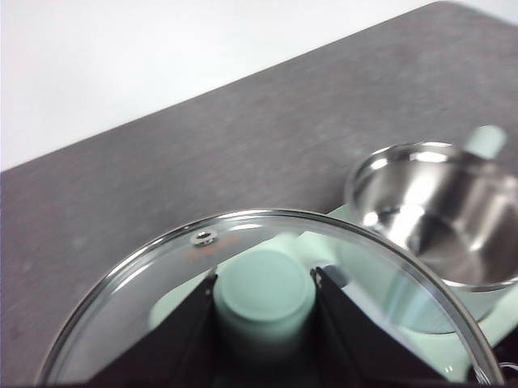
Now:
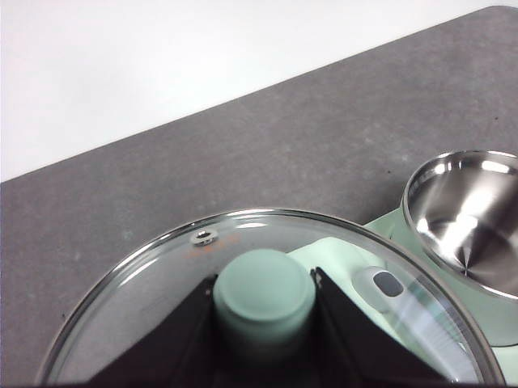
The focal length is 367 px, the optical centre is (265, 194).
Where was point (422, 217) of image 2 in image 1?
[371, 210]
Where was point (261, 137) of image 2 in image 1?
[216, 137]
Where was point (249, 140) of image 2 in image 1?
[204, 140]
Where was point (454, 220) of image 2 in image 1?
[399, 211]
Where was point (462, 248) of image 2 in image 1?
[412, 237]
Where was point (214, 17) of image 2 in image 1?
[160, 16]
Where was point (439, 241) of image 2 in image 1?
[388, 231]
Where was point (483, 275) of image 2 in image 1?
[432, 262]
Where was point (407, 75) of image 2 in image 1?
[359, 71]
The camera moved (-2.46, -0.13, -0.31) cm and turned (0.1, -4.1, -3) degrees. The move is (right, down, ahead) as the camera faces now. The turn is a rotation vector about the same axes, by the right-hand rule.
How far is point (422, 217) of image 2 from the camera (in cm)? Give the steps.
Match in image 1: (371, 210)
Lens distortion: small
Without the rotation = (371, 210) rotated by (-0.1, 4.1, 3) degrees = (399, 217)
Disparity in x = 399 − 422 = -23 px
Pixels from centre = 399 − 265 = 134 px
Depth = (focal length × move right − pixels from centre × move ahead) ÷ disparity = (367 × (-2.46) − 134 × (-0.31)) ÷ (-23) = (-902.82 − (-41.54)) ÷ (-23) = -861.28 ÷ (-23) = 37.4 cm
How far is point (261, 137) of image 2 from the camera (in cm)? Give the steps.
Match in image 1: (216, 137)
Lens distortion: small
Without the rotation = (216, 137) rotated by (-0.1, 4.1, 3) degrees = (246, 136)
Disparity in x = 246 − 261 = -15 px
Pixels from centre = 246 − 265 = -19 px
Depth = (focal length × move right − pixels from centre × move ahead) ÷ disparity = (367 × (-2.46) − (-19) × (-0.31)) ÷ (-15) = (-902.82 − 5.89) ÷ (-15) = -908.71 ÷ (-15) = 60.6 cm
